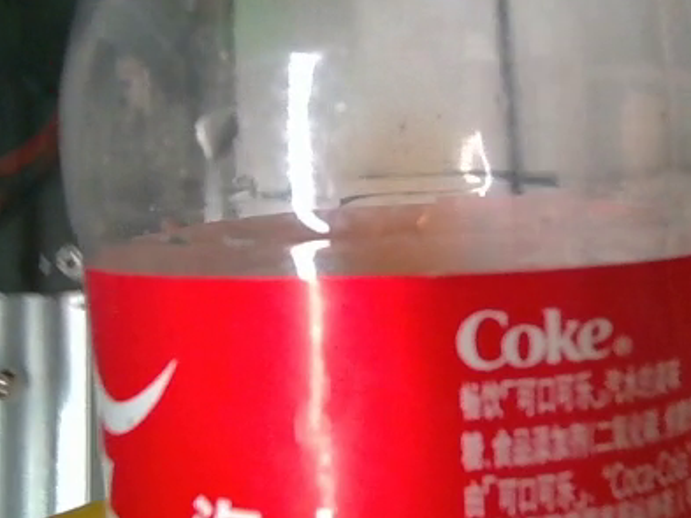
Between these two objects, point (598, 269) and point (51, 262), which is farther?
point (51, 262)

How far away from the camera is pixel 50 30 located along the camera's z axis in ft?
0.659

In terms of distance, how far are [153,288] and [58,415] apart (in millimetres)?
221

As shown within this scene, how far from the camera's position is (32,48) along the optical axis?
0.213 meters

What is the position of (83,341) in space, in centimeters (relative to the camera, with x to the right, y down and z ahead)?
(-9.0, 2.9, 25.2)

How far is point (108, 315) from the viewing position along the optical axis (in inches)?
2.28

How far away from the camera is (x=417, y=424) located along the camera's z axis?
44mm

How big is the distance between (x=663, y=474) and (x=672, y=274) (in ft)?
0.046

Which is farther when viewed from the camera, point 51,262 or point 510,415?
point 51,262

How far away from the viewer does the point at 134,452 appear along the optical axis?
0.055 metres

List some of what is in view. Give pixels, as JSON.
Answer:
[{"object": "clear Coke bottle", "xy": [424, 339]}]

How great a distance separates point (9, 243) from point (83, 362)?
0.049 meters

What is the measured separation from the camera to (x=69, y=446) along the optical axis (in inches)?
9.80

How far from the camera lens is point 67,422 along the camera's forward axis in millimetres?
250

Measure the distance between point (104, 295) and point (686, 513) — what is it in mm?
48

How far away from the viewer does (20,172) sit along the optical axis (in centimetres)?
25.4

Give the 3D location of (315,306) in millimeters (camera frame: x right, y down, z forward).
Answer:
(-2, 3, 46)

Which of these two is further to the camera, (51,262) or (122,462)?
(51,262)
